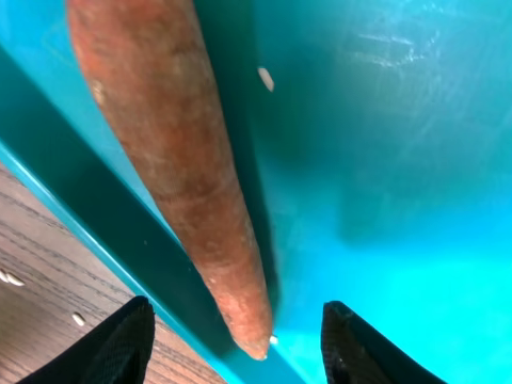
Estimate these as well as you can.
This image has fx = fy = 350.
To touch the carrot at x=137, y=36, the robot must shift its gripper 2 centimetres left, 7 centimetres up and 0 centimetres back.
From the hand camera's perspective, the teal tray at x=406, y=142 is offset from the gripper centerline by 4 centimetres up.
The arm's lateral step to align the jaws with the teal tray at x=406, y=142 is 5 centimetres right.
